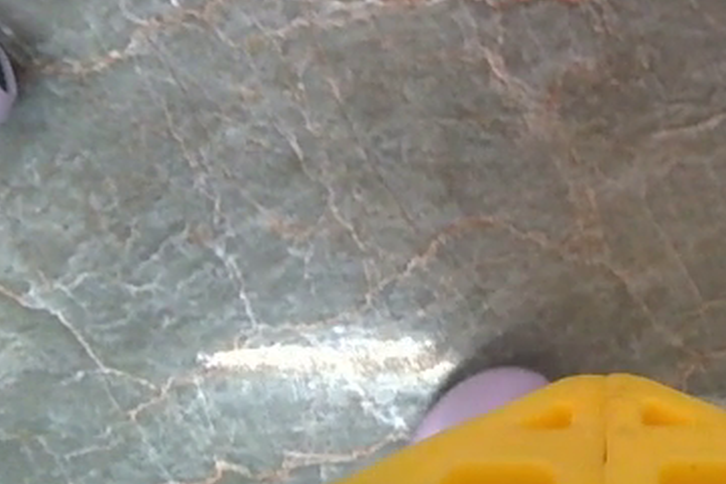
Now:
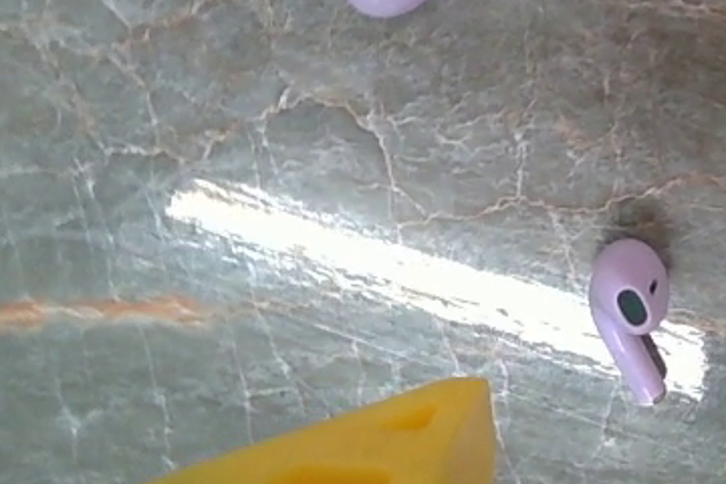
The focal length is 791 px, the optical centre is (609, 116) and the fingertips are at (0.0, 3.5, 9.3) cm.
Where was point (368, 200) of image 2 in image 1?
[80, 396]
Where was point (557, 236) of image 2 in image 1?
[326, 361]
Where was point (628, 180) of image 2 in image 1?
[379, 259]
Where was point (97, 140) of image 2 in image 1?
out of view
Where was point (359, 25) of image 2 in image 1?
out of view
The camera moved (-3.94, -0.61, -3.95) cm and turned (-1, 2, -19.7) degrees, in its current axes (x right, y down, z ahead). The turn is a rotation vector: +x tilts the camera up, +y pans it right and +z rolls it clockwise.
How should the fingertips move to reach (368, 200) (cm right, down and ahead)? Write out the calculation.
Match in image 1: (80, 396)
Lens distortion: small
With the camera's turn undone = (80, 396) rotated by (1, -2, 19.7) degrees = (-22, 185)
Parallax in x = -22 - 368 = -390 px
Pixels from centre = -22 - 609 = -631 px
Depth = (focal length · move right - pixels from centre · move ahead) / parallax = (791 · (-3.94) - (-631) · (-3.95)) / (-390) = (-3116.54 - 2492.45) / (-390) = -5608.99 / (-390) = 14.4 cm
Right of the camera = (x - centre x) · depth / focal length = (368 - 609) · 14.4 / 791 = -4.4 cm
Down from the camera = (y - centre y) · depth / focal length = (200 - 116) · 14.4 / 791 = 1.5 cm
From the fingertips = (right, down, depth) - fingertips = (-4.4, 1.5, 14.4) - (0.0, 3.5, 9.3) = (-4.4, -2.0, 5.1) cm
Would closing now pinch that exact spot? no
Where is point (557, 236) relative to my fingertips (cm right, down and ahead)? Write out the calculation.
Match in image 1: (326, 361)
Lens distortion: small
With the camera's turn undone = (326, 361) rotated by (1, -2, 19.7) degrees = (231, 234)
Parallax in x = 231 - 557 = -326 px
Pixels from centre = 231 - 609 = -378 px
Depth = (focal length · move right - pixels from centre · move ahead) / parallax = (791 · (-3.94) - (-378) · (-3.95)) / (-326) = (-3116.54 - 1493.1) / (-326) = -4609.64 / (-326) = 14.1 cm
Right of the camera = (x - centre x) · depth / focal length = (557 - 609) · 14.1 / 791 = -0.9 cm
Down from the camera = (y - centre y) · depth / focal length = (236 - 116) · 14.1 / 791 = 2.1 cm
From the fingertips = (right, down, depth) - fingertips = (-0.9, 2.1, 14.1) - (0.0, 3.5, 9.3) = (-0.9, -1.4, 4.8) cm
Would closing now pinch that exact spot? no
